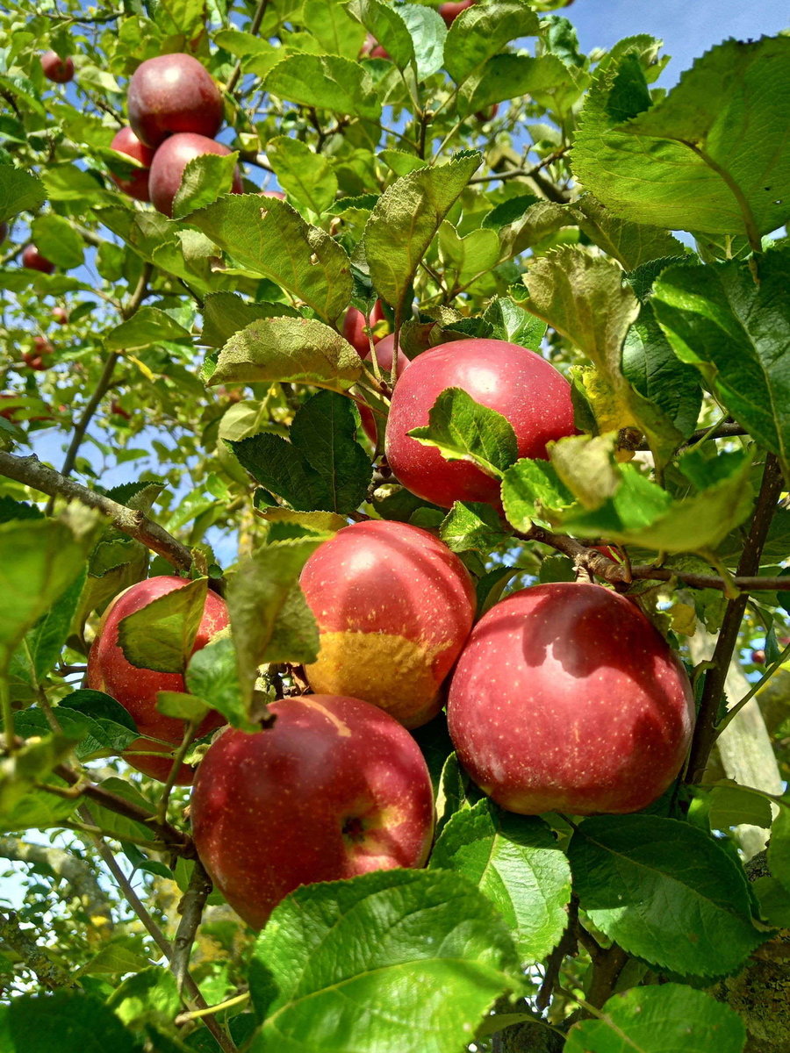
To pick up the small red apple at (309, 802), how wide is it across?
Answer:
7.4 cm
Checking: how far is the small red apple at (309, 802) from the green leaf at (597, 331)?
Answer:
16.9 cm
